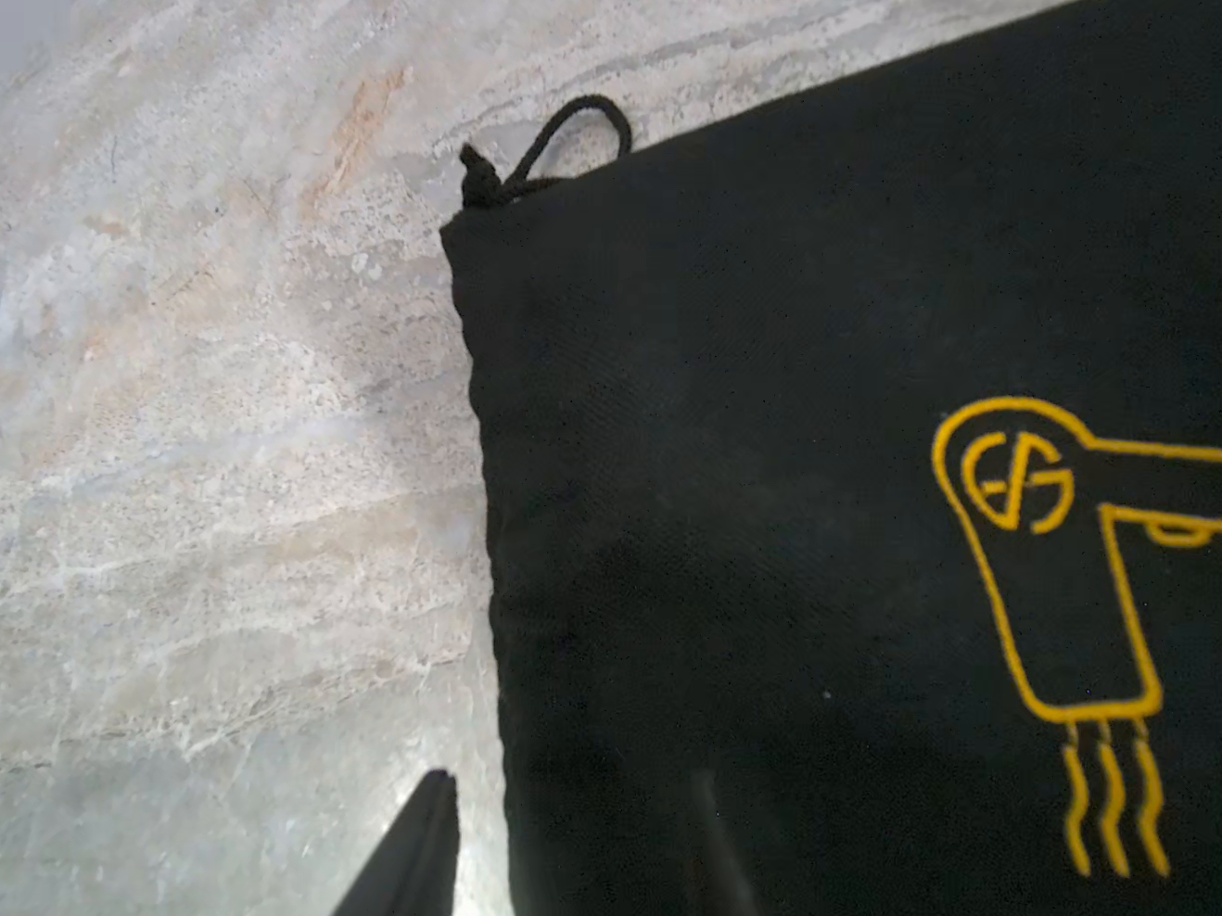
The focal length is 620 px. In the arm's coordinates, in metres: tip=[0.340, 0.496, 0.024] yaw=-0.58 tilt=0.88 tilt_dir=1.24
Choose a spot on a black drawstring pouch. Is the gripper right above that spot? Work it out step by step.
Black drawstring pouch: at (991, 386)
Where the gripper would land: (611, 792)
Gap right in the picture ~ 0.074 m
Gap up in the picture ~ 0.066 m
Picture right, in the arm's axes = (cos(yaw), sin(yaw)) = (cos(-0.58), sin(-0.58)) = (0.836, -0.548)
Picture up, in the arm's axes = (-sin(yaw), cos(yaw)) = (0.548, 0.836)
Move = gap right * picture right + gap up * picture up = 0.074 * (0.836, -0.548) + 0.066 * (0.548, 0.836) = (0.098, 0.015) m
Goal = tip + move = (0.340, 0.496) + (0.098, 0.015) = (0.438, 0.511) m
Length of the move = sqrt(0.098**2 + 0.015**2) = 0.099 m
Lined up (within 0.02 m)? 0.099 >= 0.02, so no
